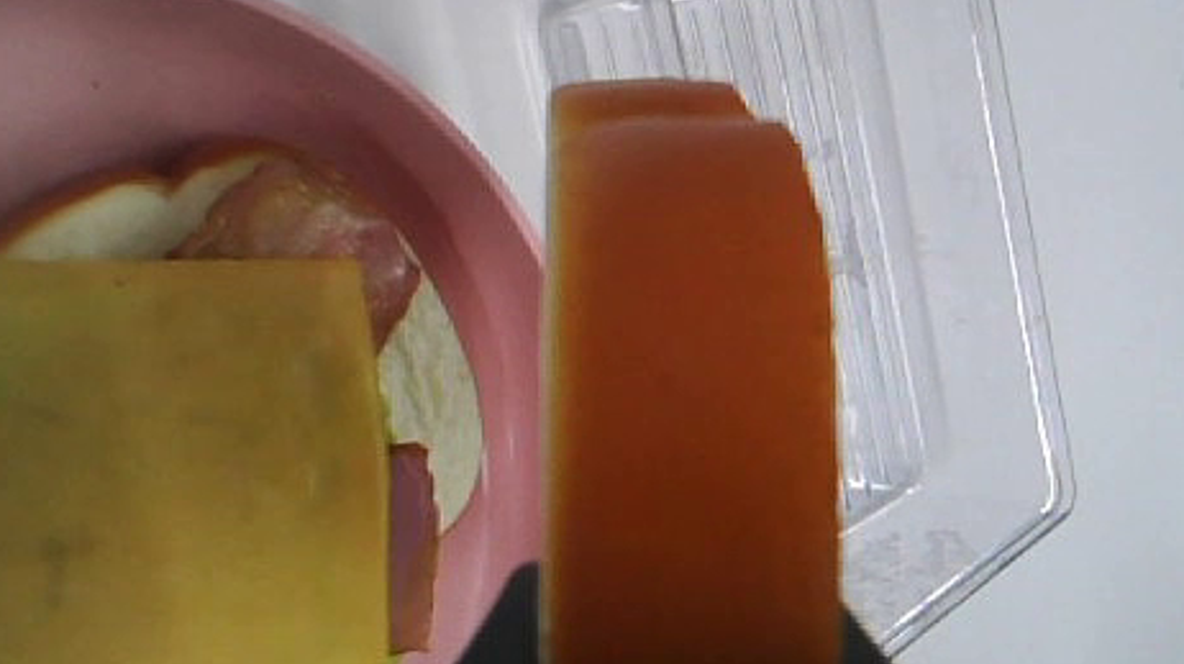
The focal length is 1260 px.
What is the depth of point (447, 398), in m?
0.264
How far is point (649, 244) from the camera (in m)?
0.080
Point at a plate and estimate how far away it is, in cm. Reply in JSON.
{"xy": [11, 70], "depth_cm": 22.1}
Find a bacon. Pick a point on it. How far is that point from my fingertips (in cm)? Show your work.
Where the fingertips would meet: at (658, 652), depth ≈ 12.1 cm
Bacon: at (285, 208), depth ≈ 23.8 cm
Ahead = object depth - fingertip depth = 23.8 - 12.1 = 11.7 cm
Right of the fingertips ≈ -7.0 cm
Down from the fingertips ≈ -5.3 cm
Straight-line distance = sqrt(ahead^2 + right^2 + down^2) = sqrt(11.7^2 + (-7.0)^2 + (-5.3)^2) = 14.6 cm
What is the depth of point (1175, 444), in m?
0.553
